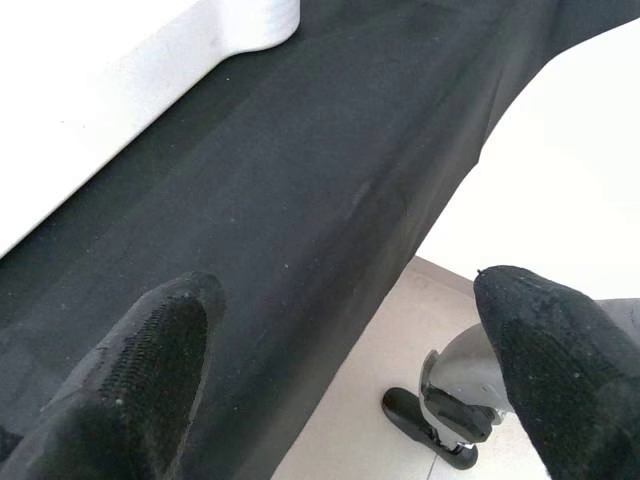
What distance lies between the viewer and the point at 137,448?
6.2 centimetres

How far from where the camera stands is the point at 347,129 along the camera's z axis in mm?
227

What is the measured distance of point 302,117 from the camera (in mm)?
236

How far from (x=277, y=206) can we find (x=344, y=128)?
0.206 ft

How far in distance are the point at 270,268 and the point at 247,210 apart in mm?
32

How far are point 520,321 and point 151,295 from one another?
73 millimetres

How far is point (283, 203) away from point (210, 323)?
0.388 ft

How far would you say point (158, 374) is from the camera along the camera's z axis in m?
0.068

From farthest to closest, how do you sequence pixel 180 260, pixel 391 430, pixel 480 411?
1. pixel 391 430
2. pixel 480 411
3. pixel 180 260

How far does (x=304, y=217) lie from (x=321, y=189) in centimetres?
1.9

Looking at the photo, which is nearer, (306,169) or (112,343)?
(112,343)

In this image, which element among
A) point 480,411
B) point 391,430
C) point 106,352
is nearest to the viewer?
point 106,352

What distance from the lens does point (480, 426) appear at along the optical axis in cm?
52.2

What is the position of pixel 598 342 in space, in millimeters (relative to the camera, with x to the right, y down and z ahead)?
(45, 16, 67)

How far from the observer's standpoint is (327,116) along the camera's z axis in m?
0.232

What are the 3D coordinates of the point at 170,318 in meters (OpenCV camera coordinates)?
(-0.029, 0.014, 0.077)

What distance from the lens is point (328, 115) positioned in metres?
0.233

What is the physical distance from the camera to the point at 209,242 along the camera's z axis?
0.200 m

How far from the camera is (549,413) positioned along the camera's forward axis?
0.072 metres

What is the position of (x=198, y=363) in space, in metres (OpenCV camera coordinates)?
(-0.026, 0.025, 0.083)

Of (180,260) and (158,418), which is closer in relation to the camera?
(158,418)
